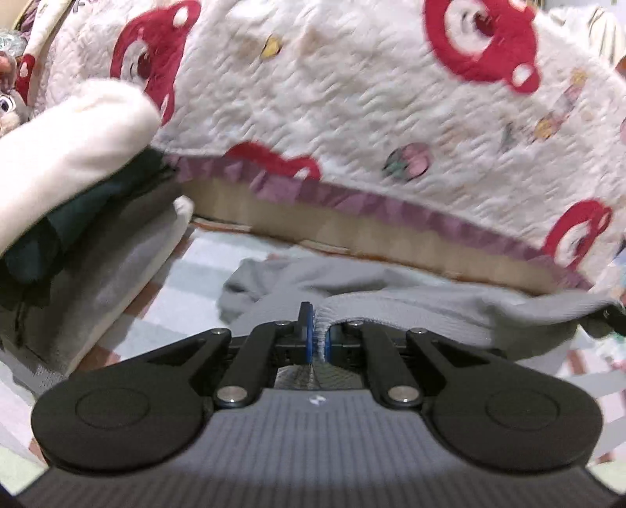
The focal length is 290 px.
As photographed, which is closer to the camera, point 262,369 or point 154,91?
point 262,369

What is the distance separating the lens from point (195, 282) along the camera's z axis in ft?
1.367

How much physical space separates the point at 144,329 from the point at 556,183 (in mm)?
714

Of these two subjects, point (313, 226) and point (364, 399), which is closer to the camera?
point (364, 399)

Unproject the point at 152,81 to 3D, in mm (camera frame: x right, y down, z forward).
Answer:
(-275, -284, 382)

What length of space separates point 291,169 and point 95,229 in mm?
289

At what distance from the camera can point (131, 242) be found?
31.0 cm

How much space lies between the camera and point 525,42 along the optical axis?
29.5cm

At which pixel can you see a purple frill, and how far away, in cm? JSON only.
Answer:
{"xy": [352, 207], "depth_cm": 49.0}

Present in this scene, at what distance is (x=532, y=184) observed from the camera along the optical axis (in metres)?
0.413

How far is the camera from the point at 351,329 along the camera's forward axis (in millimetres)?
103

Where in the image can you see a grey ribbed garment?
(430, 309)

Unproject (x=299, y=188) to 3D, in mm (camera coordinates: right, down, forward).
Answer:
(-24, -94, 454)

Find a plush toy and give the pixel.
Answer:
[8, 106]

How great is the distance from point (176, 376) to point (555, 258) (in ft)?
2.112

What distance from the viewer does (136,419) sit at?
48 millimetres

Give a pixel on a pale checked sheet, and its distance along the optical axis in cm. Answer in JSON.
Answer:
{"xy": [204, 266], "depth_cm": 44.7}

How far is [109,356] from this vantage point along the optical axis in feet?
0.927

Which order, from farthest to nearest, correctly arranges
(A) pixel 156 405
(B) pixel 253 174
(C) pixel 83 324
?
(B) pixel 253 174, (C) pixel 83 324, (A) pixel 156 405

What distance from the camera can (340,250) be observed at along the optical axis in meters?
0.543

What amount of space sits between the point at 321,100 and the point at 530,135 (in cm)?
35.4
